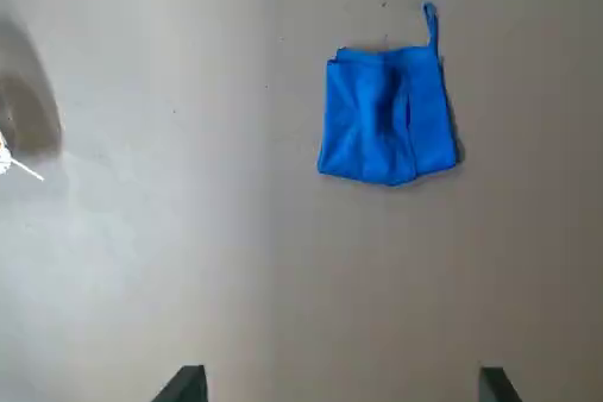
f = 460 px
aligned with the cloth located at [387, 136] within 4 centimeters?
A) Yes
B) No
B
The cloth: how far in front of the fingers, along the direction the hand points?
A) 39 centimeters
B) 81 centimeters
A
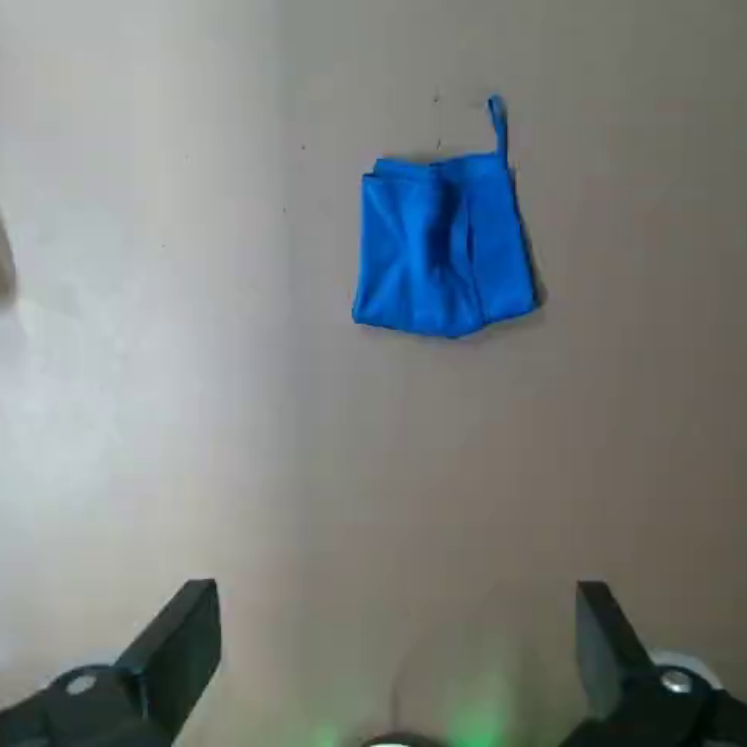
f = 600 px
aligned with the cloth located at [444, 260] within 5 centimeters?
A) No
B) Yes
A
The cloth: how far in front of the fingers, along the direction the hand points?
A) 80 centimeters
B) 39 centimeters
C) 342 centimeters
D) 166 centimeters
B
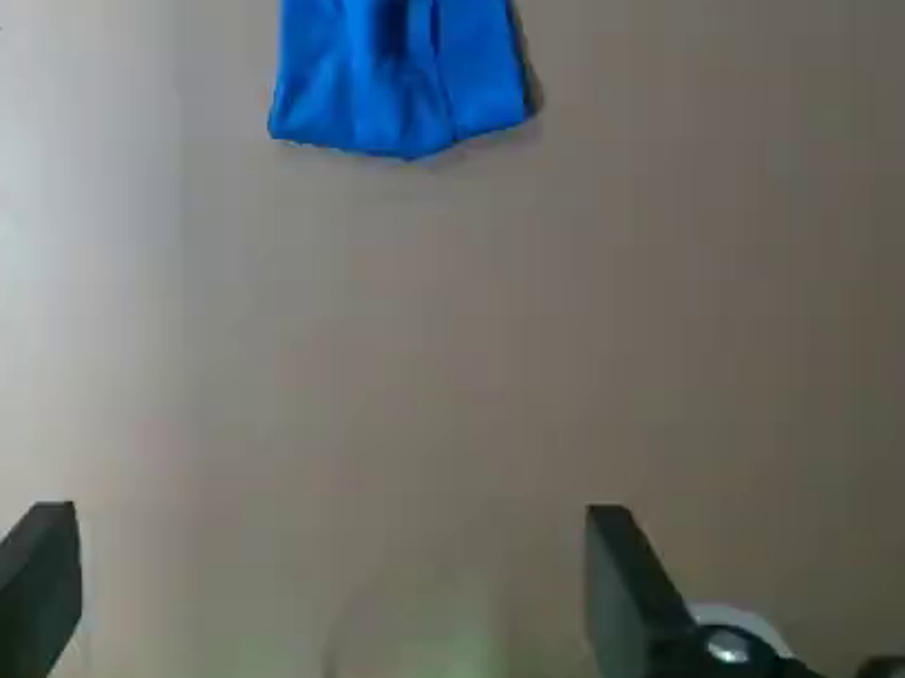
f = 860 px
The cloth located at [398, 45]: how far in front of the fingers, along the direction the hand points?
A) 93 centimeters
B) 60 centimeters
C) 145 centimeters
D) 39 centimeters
D
